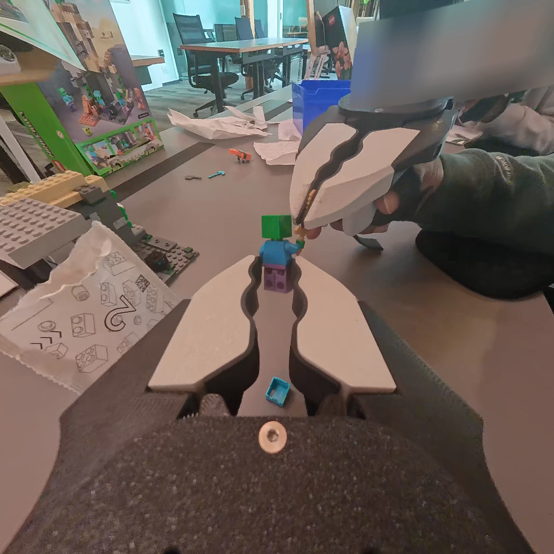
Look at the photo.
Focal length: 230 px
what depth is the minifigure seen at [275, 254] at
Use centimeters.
12.8 centimeters

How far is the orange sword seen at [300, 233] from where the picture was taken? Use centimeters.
13.3 centimeters

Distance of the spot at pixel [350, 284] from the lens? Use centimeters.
25.3 centimeters

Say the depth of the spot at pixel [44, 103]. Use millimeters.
340 millimeters

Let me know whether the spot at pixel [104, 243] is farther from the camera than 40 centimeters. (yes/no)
No

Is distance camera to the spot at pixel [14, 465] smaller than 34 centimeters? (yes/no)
Yes

